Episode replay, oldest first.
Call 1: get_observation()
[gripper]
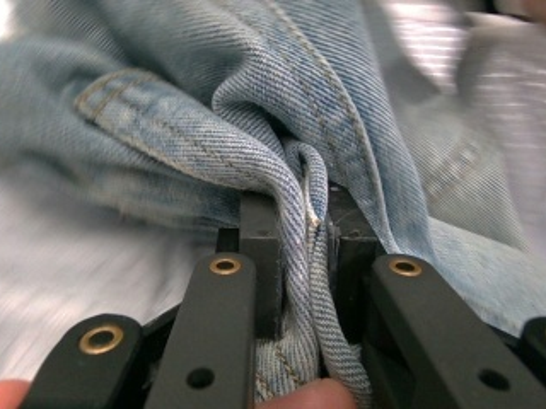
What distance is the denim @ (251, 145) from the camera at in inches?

It's 4 in away.

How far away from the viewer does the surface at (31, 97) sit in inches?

The camera is 4 in from the surface at (31, 97).

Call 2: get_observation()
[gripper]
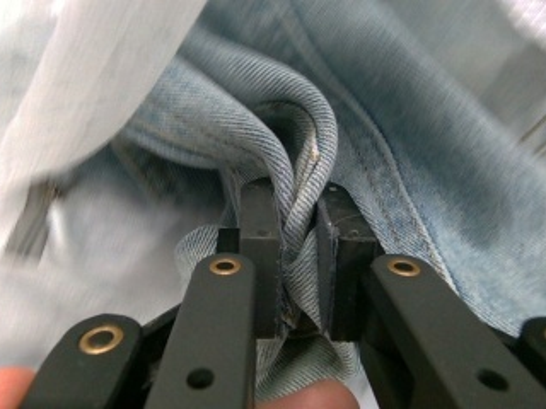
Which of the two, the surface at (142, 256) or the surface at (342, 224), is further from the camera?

I'd go with the surface at (142, 256).

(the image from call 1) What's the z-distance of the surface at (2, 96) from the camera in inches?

The surface at (2, 96) sits about 4 in away.

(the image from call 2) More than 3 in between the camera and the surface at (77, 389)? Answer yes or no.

No

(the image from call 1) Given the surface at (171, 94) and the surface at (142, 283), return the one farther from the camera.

The surface at (142, 283) sits farther back.

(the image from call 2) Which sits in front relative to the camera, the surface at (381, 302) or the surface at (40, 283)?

It looks like the surface at (381, 302) is nearer.

